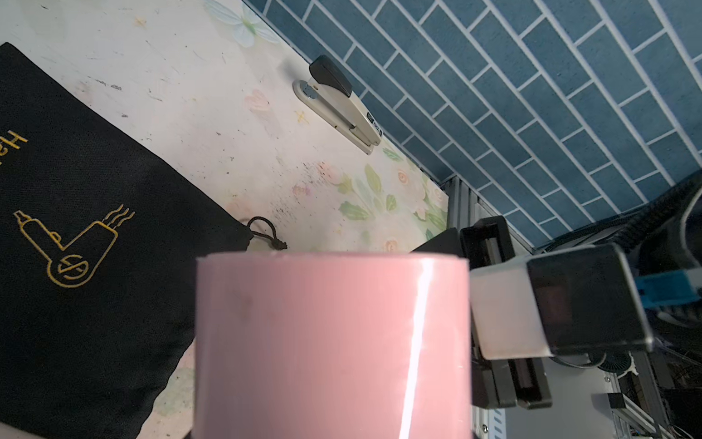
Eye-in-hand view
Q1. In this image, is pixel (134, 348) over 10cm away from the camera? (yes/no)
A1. yes

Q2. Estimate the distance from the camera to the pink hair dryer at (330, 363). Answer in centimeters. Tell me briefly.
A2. Close to 5.5cm.

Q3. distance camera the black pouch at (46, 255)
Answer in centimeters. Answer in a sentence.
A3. I'd estimate 19.9cm.

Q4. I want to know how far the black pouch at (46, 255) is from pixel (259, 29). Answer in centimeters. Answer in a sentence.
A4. I get 41.2cm.

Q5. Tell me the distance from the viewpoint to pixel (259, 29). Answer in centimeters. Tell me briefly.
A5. Around 47.7cm.

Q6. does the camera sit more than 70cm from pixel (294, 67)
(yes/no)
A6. no

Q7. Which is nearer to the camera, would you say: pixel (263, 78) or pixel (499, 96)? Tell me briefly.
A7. Looks like pixel (263, 78).

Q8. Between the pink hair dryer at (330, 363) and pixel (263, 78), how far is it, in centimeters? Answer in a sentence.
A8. I'd say 44.9cm.

